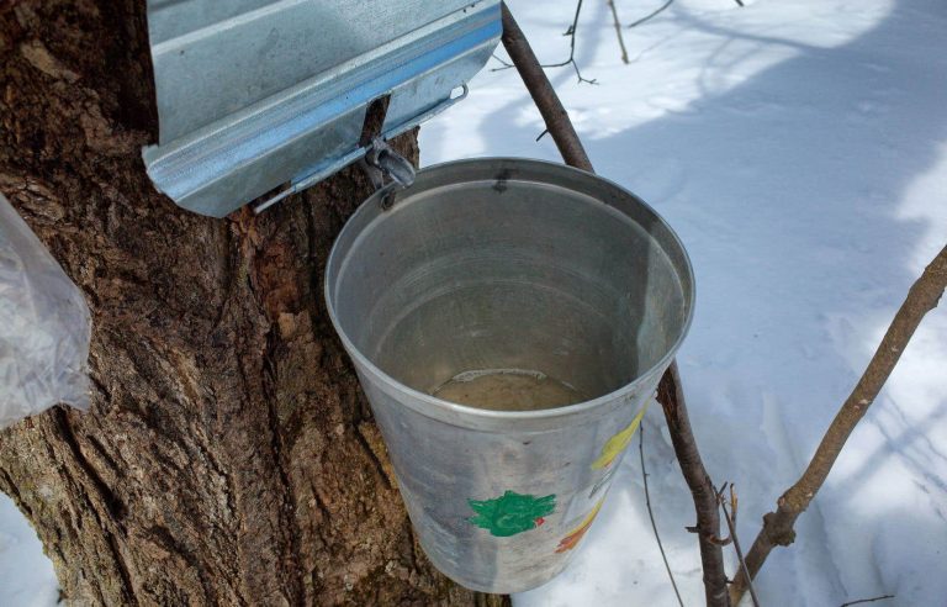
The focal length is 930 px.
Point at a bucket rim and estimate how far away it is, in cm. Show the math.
Position in the image: (482, 412)
Edges: (331, 320), (693, 301)
Apparent size = √((693 - 331)² + (320 - 301)²) = 362 px
Actual size ≈ 24.4 cm
Depth = focal length · actual size / apparent size = 930 · 24.4 / 362 = 62.7 cm
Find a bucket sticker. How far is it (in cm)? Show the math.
Position in the image: (512, 512)
Edges: (467, 518), (555, 507)
Apparent size = √((555 - 467)² + (518 - 507)²) = 89 px
Actual size ≈ 7.0 cm
Depth = focal length · actual size / apparent size = 930 · 7.0 / 89 = 73.1 cm
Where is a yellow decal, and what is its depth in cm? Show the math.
Position in the image: (618, 443)
Edges: (596, 469), (646, 404)
Apparent size = √((646 - 596)² + (469 - 404)²) = 82 px
Actual size ≈ 6.4 cm
Depth = focal length · actual size / apparent size = 930 · 6.4 / 82 = 72.6 cm
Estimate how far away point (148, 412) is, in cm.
78.3
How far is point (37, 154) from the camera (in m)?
0.620
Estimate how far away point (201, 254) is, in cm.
70.3
